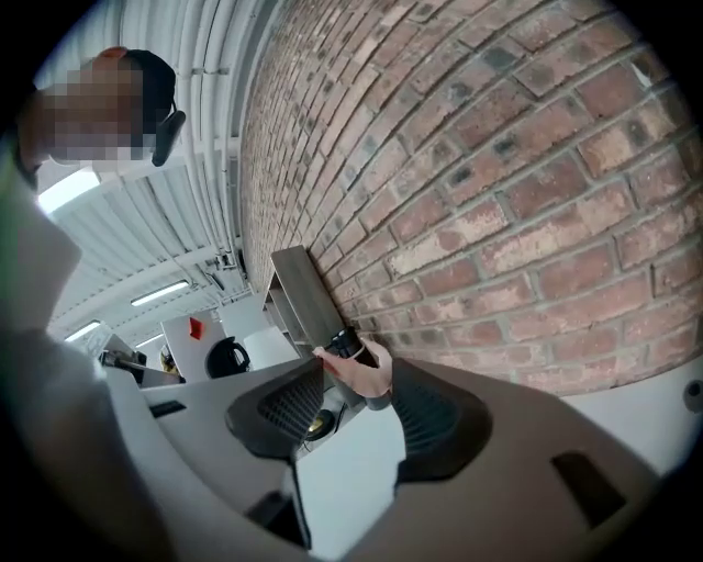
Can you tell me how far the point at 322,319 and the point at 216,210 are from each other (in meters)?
1.803

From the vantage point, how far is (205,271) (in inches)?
104.10

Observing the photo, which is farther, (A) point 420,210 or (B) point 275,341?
(B) point 275,341

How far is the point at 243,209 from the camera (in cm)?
145.4

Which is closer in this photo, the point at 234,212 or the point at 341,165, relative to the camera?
the point at 341,165

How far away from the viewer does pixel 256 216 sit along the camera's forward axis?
107.4 centimetres

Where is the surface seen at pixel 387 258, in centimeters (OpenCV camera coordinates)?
(6.9, -4.5, 34.8)

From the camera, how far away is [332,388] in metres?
0.658

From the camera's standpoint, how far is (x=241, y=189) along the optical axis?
128.5 centimetres

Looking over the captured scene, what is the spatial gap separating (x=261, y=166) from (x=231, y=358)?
0.965 metres

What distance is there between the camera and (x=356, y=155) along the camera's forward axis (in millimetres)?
302

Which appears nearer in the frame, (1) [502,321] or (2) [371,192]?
(1) [502,321]

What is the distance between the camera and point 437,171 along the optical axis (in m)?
0.209

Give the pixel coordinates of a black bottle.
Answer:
(369,367)

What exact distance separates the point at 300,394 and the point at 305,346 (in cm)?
71.4

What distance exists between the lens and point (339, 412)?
485mm

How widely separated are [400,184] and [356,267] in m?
0.231

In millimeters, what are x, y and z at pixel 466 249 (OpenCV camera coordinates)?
(170, -46, 223)
